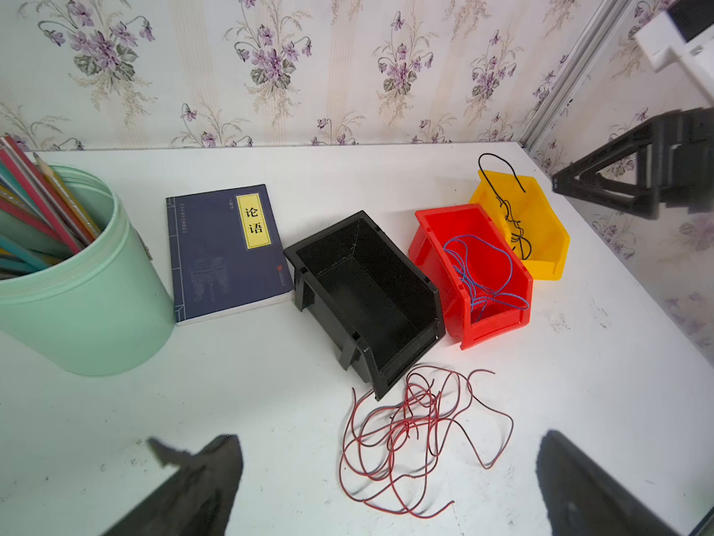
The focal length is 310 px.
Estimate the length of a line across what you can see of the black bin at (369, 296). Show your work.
Actual span ≈ 18.5 cm
Edges: (305, 239), (419, 357)
Span in the image = √((419 − 305)² + (357 − 239)²) = 164 px
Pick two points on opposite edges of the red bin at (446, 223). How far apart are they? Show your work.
Actual span ≈ 18.4 cm
Edges: (439, 208), (504, 332)
Span in the image = √((504 − 439)² + (332 − 208)²) = 140 px
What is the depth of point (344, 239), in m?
0.41
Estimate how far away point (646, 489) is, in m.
0.39
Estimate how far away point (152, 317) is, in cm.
29.8
